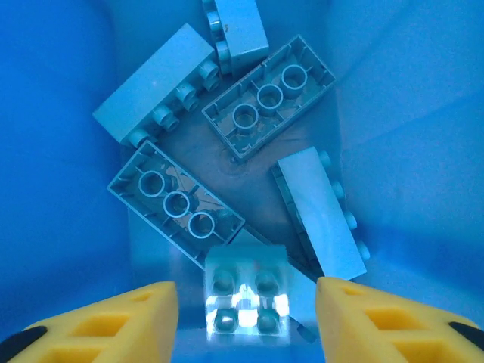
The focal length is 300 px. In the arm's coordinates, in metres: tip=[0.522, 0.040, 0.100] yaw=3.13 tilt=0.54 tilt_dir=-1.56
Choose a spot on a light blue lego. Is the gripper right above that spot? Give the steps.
Light blue lego: pixel (147, 105)
Spot straight below the gripper: (246, 285)
Error right in the picture ≈ -0.046 m
Error up in the picture ≈ 0.076 m
Picture right, in the arm's axes = (cos(yaw), sin(yaw)) = (cos(3.13), sin(3.13)) = (-1.000, 0.012)
Picture up, in the arm's axes = (-sin(yaw), cos(yaw)) = (-0.012, -1.000)
Move = error right × picture right + error up × picture up = -0.046 × (-1.000, 0.012) + 0.076 × (-0.012, -1.000) = (0.045, -0.077) m
Goal = tip + move = (0.522, 0.040) + (0.045, -0.077) = (0.567, -0.037) m
Length of the move = √(0.045² + (-0.077)²) = 0.089 m
Lined up (within 0.02 m)? 0.089 ≥ 0.02, so no
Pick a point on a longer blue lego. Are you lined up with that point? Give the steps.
Longer blue lego: pixel (239, 37)
Spot straight below the gripper: (246, 285)
Error right in the picture ≈ -0.001 m
Error up in the picture ≈ 0.108 m
Picture right, in the arm's axes = (cos(yaw), sin(yaw)) = (cos(3.13), sin(3.13)) = (-1.000, 0.012)
Picture up, in the arm's axes = (-sin(yaw), cos(yaw)) = (-0.012, -1.000)
Move = error right × picture right + error up × picture up = -0.001 × (-1.000, 0.012) + 0.108 × (-0.012, -1.000) = (0.000, -0.108) m
Goal = tip + move = (0.522, 0.040) + (0.000, -0.108) = (0.522, -0.068) m
Length of the move = √(0.000² + (-0.108)²) = 0.108 m
Lined up (within 0.02 m)? 0.108 ≥ 0.02, so no
